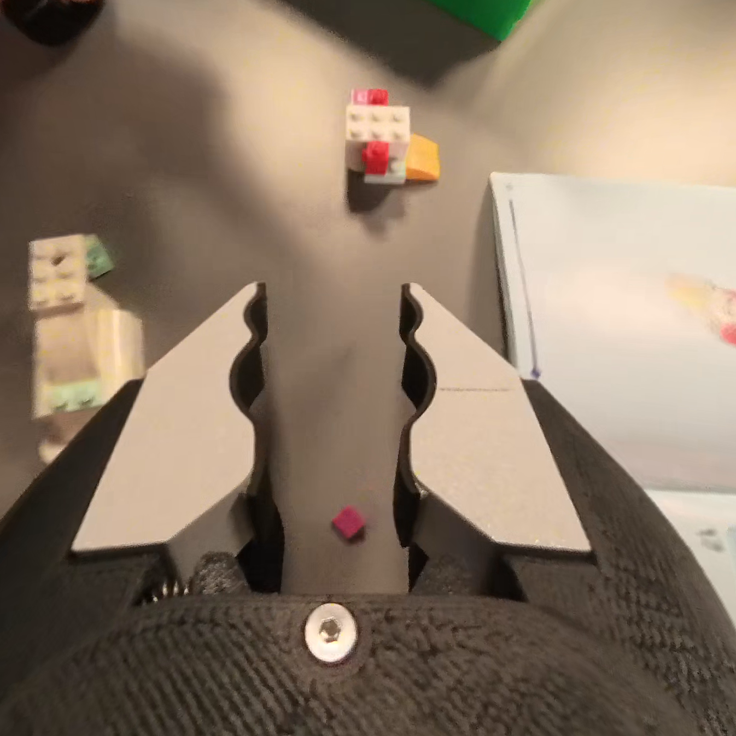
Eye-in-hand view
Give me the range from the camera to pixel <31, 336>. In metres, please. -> The depth is 0.153 metres.
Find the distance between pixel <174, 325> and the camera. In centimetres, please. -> About 16.0 centimetres from the camera.
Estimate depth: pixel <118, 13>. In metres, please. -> The depth is 0.184 metres.
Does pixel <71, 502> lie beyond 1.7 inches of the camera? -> Yes
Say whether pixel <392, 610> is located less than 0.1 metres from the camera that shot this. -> Yes
